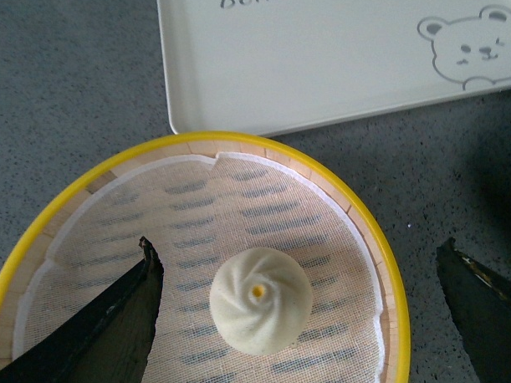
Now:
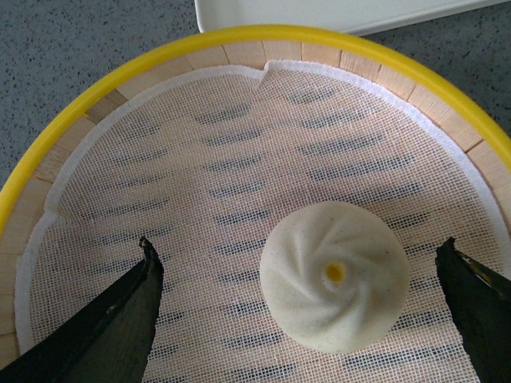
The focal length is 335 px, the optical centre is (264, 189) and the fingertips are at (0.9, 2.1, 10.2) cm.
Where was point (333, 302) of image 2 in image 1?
[257, 312]
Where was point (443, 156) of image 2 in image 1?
[335, 216]
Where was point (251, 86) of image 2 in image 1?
[206, 168]
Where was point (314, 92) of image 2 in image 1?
[251, 173]
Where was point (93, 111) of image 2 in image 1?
[91, 185]
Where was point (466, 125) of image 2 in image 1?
[341, 196]
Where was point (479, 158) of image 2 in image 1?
[353, 216]
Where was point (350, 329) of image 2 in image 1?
[269, 332]
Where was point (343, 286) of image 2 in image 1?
[263, 300]
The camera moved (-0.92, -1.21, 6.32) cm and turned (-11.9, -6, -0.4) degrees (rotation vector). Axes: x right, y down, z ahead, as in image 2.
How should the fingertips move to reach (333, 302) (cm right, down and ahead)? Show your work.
Match in image 1: (257, 312)
Lens distortion: small
With the camera's turn undone = (257, 312) rotated by (11.9, 6, 0.4) degrees = (291, 238)
Shift in y = 238 - 302 = -64 px
Pixels from centre = 238 - 189 = 49 px
Depth = (focal length × move down - pixels from centre × move ahead) / shift = (335 × (-1.21) - 49 × 6.32) / (-64) = (-405.35 - 309.68) / (-64) = -715.03 / (-64) = 11.2 cm
Right of the camera = (x - centre x) × depth / focal length = (333 - 264) × 11.2 / 335 = 2.3 cm
Down from the camera = (y - centre y) × depth / focal length = (302 - 189) × 11.2 / 335 = 3.8 cm
From the fingertips = (right, down, depth) - fingertips = (2.3, 3.8, 11.2) - (0.9, 2.1, 10.2) = (1.4, 1.7, 1.0) cm
Between the fingers? no
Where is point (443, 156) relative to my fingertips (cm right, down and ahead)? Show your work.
Match in image 1: (335, 216)
Lens distortion: small
With the camera's turn undone = (335, 216) rotated by (11.9, 6, 0.4) degrees = (373, 146)
Shift in x = 373 - 443 = -70 px
Pixels from centre = 373 - 264 = 109 px
Depth = (focal length × move right - pixels from centre × move ahead) / shift = (335 × (-0.92) - 109 × 6.32) / (-70) = (-308.2 - 688.88) / (-70) = -997.08 / (-70) = 14.2 cm
Right of the camera = (x - centre x) × depth / focal length = (443 - 264) × 14.2 / 335 = 7.6 cm
Down from the camera = (y - centre y) × depth / focal length = (156 - 189) × 14.2 / 335 = -1.4 cm
From the fingertips = (right, down, depth) - fingertips = (7.6, -1.4, 14.2) - (0.9, 2.1, 10.2) = (6.7, -3.5, 4.0) cm
Between the fingers? no
